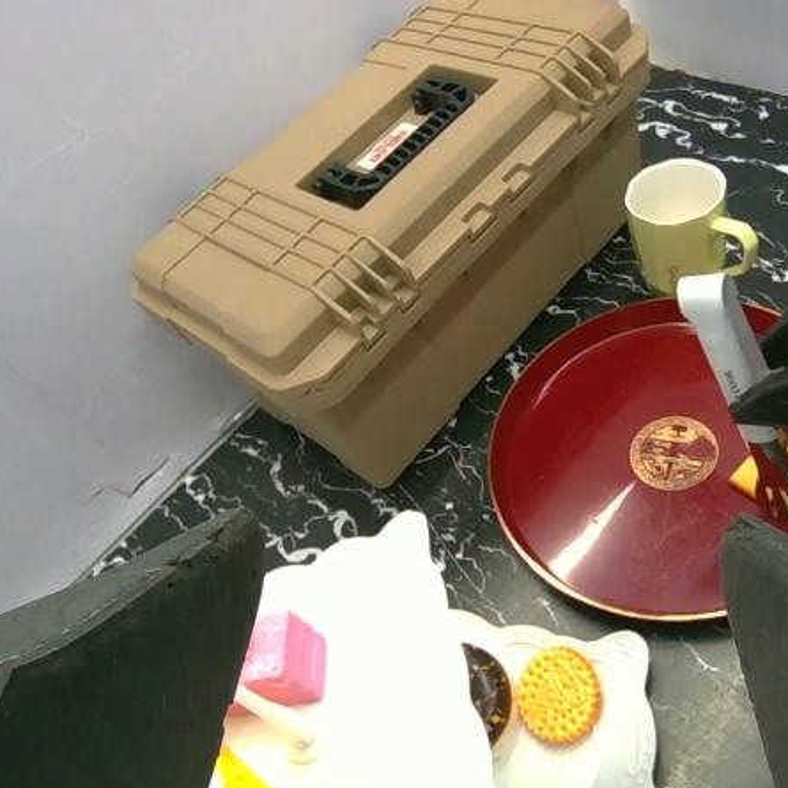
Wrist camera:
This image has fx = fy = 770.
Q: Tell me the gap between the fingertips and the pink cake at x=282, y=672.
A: about 18.1 centimetres
